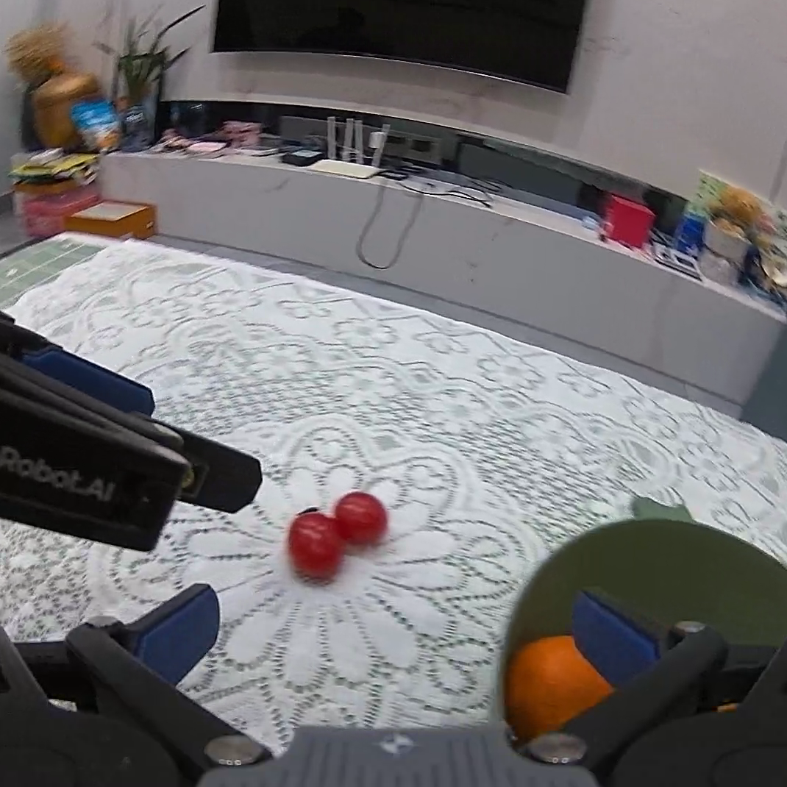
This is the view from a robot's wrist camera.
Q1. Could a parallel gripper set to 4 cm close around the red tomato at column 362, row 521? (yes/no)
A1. Yes

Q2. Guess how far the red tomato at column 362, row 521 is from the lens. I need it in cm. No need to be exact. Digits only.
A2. 29

